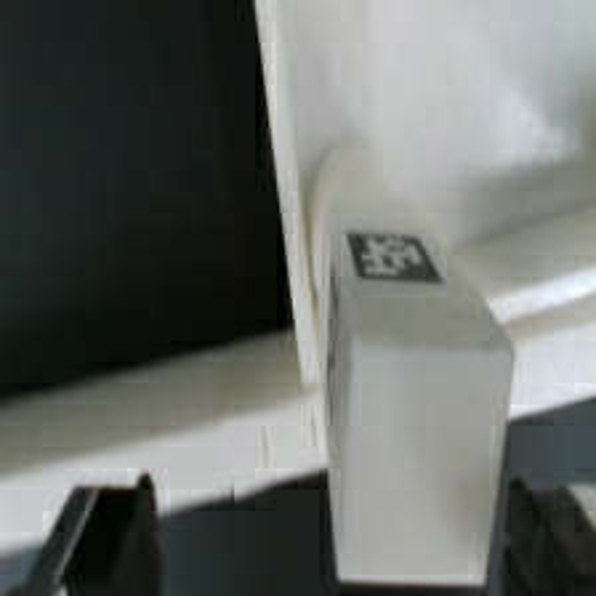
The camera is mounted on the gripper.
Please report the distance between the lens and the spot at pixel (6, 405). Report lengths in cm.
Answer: 19.1 cm
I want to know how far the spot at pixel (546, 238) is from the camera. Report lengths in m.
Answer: 0.171 m
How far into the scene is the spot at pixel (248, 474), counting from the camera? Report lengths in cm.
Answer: 17.4 cm
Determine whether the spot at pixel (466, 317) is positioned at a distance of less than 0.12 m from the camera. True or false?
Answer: True
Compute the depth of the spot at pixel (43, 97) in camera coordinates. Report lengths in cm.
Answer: 15.6 cm
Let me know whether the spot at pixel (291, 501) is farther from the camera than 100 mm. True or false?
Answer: True
